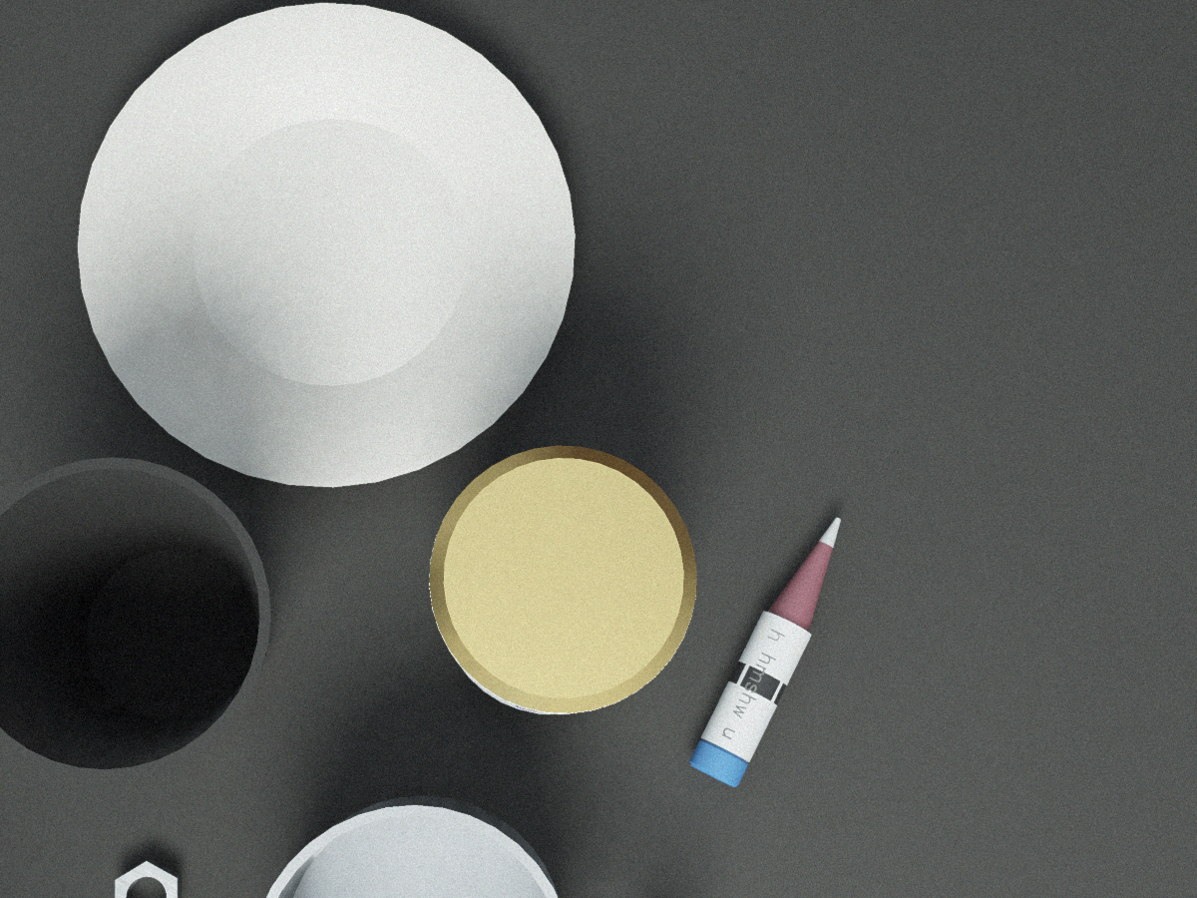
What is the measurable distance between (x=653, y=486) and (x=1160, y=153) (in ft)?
0.810

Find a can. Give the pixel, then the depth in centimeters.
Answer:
(563, 580), 56.6 centimeters

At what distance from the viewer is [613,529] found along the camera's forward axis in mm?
569

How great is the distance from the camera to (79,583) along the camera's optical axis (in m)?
0.643

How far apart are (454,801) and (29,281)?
221 millimetres

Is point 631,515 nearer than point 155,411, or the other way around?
point 631,515

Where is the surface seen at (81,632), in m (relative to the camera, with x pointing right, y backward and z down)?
(-0.165, -0.657, 0.058)

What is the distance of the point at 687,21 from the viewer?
27.68 inches

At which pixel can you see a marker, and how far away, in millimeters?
(763, 671), 658 millimeters

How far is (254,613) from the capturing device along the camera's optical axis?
666 mm

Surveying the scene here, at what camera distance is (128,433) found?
676mm

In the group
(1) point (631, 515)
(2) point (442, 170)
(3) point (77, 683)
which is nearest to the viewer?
(1) point (631, 515)

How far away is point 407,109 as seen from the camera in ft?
2.250

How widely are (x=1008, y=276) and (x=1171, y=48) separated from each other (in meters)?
0.100

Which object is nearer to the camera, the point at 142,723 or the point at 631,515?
the point at 631,515

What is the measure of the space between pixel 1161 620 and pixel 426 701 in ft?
0.801

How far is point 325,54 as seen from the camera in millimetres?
682

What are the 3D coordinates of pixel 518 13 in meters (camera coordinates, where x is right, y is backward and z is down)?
(-0.027, -0.701, -0.148)

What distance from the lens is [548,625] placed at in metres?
0.564
